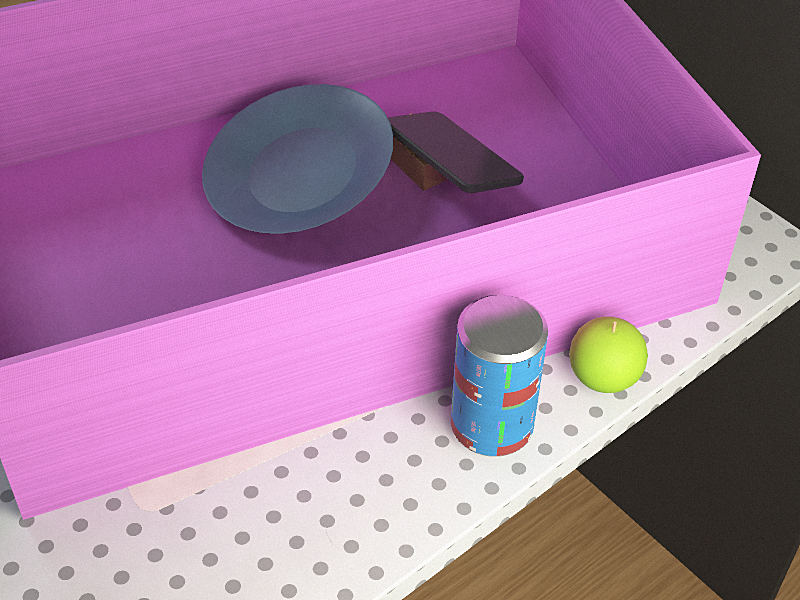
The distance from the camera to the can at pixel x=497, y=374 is 92.1 centimeters.
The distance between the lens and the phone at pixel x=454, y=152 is 116.7 centimeters.
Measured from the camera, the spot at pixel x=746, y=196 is 101.9 centimeters away.
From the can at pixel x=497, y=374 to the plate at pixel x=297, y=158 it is 37.5 centimeters.
